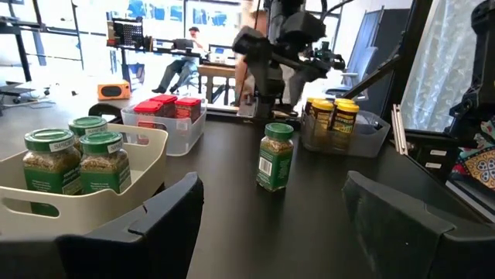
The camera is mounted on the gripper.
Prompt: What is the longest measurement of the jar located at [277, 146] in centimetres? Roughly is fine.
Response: 12

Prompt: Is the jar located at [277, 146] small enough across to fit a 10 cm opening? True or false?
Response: true

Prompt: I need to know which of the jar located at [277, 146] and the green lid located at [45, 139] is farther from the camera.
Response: jar

